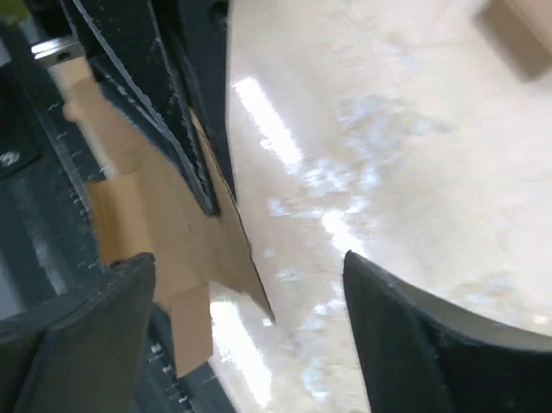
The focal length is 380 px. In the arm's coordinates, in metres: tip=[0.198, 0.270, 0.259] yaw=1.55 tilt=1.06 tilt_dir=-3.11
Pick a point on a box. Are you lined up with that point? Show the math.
Box: at (516, 14)
Where the gripper would land, going straight down: (253, 261)
Error right in the picture ≈ 0.231 m
Error up in the picture ≈ 0.236 m
Picture right, in the arm's axes = (cos(yaw), sin(yaw)) = (cos(1.55), sin(1.55)) = (0.021, 1.000)
Picture up, in the arm's axes = (-sin(yaw), cos(yaw)) = (-1.000, 0.021)
Move = error right × picture right + error up × picture up = 0.231 × (0.021, 1.000) + 0.236 × (-1.000, 0.021) = (-0.231, 0.236) m
Goal = tip + move = (0.198, 0.270) + (-0.231, 0.236) = (-0.033, 0.506) m
Length of the move = √((-0.231)² + 0.236²) = 0.330 m
Lined up (within 0.02 m)? 0.330 ≥ 0.02, so no
